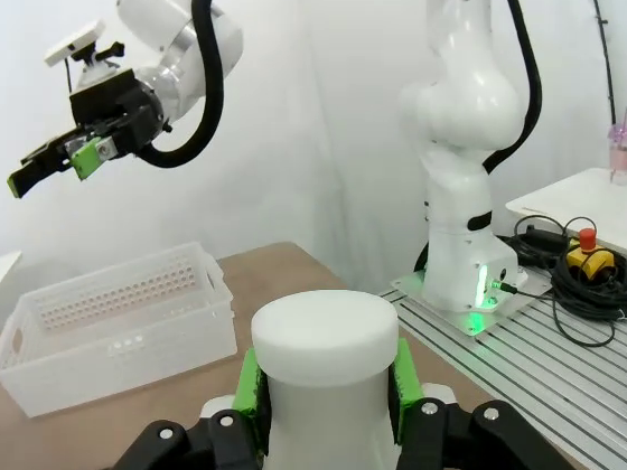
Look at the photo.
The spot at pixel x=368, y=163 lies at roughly 1.51m from the camera.
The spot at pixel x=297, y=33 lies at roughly 1.28m from the camera.
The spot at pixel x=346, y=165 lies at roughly 1.49m from the camera.
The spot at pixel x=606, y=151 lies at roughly 2.00m from the camera.
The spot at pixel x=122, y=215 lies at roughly 1.12m from the camera.
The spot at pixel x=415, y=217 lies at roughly 1.67m from the camera.
